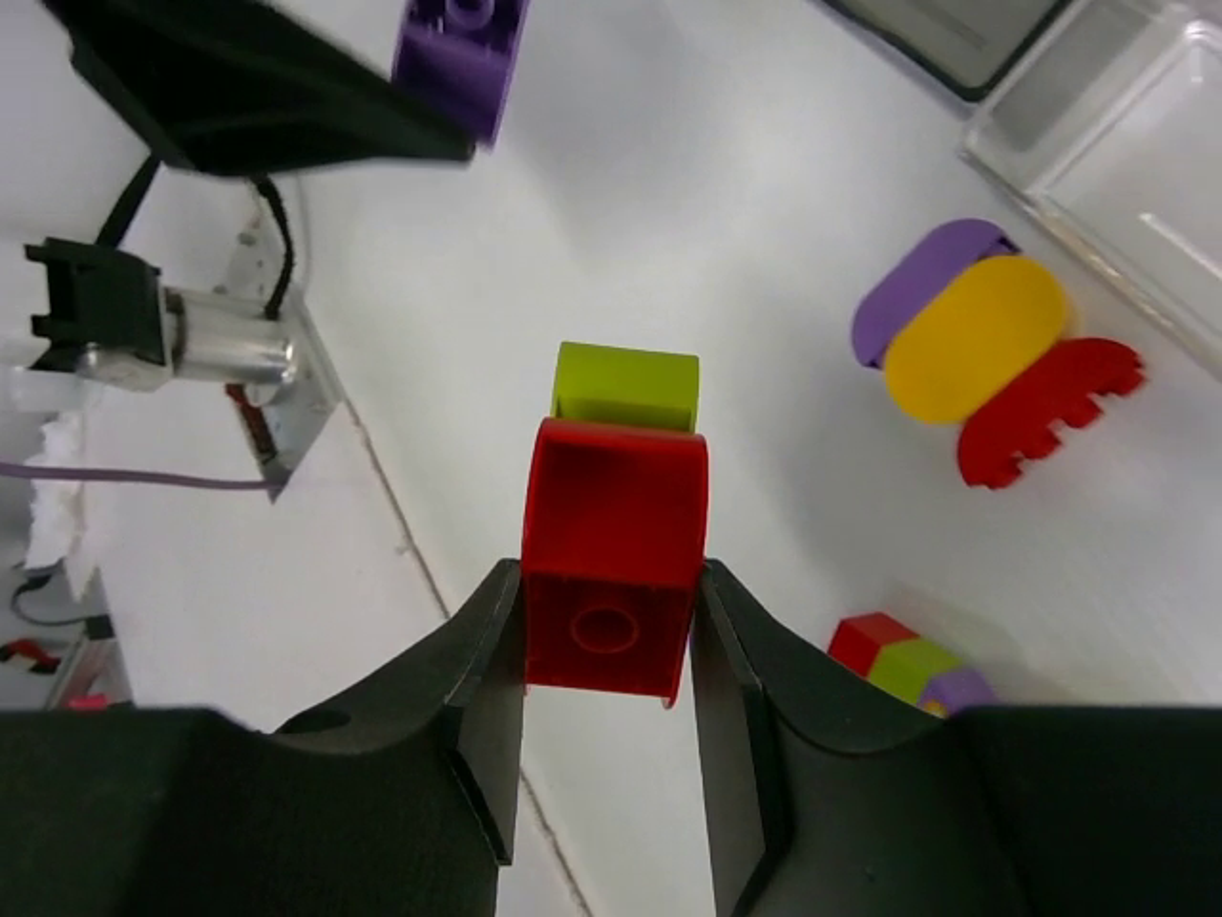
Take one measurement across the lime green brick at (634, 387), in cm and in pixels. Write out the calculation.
Physical span ≈ 3.1 cm
Edge pixels: (556, 379), (697, 394)
Span in the image = sqrt((697 - 556)^2 + (394 - 379)^2) = 142 px
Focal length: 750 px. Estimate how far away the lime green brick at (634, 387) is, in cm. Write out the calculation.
Distance = focal length * physical span / span in the image = 750 * 3.1 / 142 = 16.4 cm
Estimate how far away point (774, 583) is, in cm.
33.2
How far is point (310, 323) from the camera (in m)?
0.57
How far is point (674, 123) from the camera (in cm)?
36.2
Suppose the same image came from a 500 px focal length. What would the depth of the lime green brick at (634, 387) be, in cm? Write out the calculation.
Distance = focal length * physical span / span in the image = 500 * 3.1 / 142 = 10.9 cm
